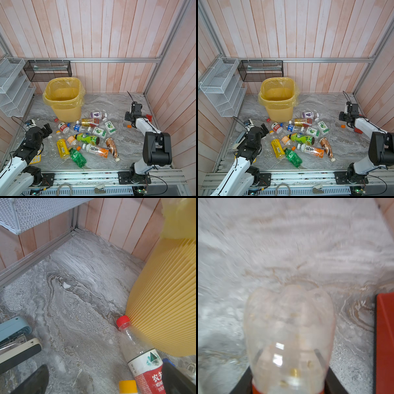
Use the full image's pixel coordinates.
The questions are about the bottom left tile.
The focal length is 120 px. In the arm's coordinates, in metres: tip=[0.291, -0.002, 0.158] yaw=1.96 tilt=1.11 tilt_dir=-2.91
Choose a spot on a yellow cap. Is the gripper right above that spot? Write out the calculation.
Yellow cap: pixel (128, 386)
Where the gripper would land: (79, 383)
Error right in the picture ~ 0.075 m
Error up in the picture ~ -0.007 m
Picture right, in the arm's axes = (cos(yaw), sin(yaw)) = (cos(1.96), sin(1.96)) = (-0.379, 0.925)
Picture up, in the arm's axes = (-sin(yaw), cos(yaw)) = (-0.925, -0.379)
Move = error right * picture right + error up * picture up = 0.075 * (-0.379, 0.925) + (-0.007) * (-0.925, -0.379) = (-0.022, 0.072) m
Goal = tip + move = (0.291, -0.002) + (-0.022, 0.072) = (0.269, 0.070) m
Distance to move = sqrt((-0.022)**2 + 0.072**2) = 0.075 m
Lined up (within 0.02 m)? 0.075 >= 0.02, so no
